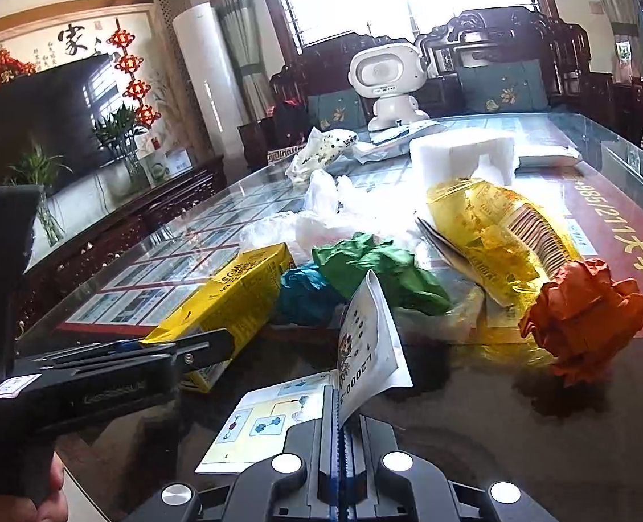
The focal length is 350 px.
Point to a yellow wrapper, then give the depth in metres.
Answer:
(500, 232), 0.174 metres

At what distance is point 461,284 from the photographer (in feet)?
0.605

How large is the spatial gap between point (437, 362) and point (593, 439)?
0.091 meters

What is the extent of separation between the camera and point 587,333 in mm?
113

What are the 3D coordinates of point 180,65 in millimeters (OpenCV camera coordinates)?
(-1141, -1631, 2370)

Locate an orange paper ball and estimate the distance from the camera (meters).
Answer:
(586, 317), 0.114 meters

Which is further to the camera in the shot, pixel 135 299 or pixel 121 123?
pixel 121 123

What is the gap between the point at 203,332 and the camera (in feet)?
0.623

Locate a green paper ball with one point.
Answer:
(381,266)

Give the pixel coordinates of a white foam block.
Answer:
[466,158]

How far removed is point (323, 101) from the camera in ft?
7.193

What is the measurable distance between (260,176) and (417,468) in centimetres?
84.9

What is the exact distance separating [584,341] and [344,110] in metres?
2.257

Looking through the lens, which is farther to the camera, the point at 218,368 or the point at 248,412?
the point at 218,368

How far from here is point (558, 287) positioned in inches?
5.02

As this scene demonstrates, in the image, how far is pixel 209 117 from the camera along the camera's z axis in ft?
7.996

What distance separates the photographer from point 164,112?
232.7cm

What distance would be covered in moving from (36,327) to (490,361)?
2.087 ft

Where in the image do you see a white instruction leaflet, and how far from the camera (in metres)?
(369, 346), 0.103 metres

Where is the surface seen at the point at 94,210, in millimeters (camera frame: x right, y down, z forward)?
(-1430, -362, 1867)

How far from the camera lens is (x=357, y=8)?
202.4cm

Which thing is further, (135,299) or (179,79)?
(179,79)
